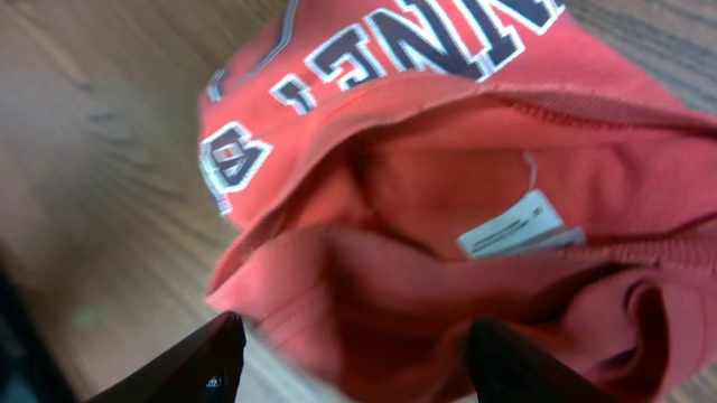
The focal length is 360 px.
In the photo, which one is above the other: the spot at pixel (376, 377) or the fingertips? the fingertips
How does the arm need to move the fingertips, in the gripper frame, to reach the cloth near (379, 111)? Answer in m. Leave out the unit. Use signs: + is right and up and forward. (+0.008, +0.048, +0.049)
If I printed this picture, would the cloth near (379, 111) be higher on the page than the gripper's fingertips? yes
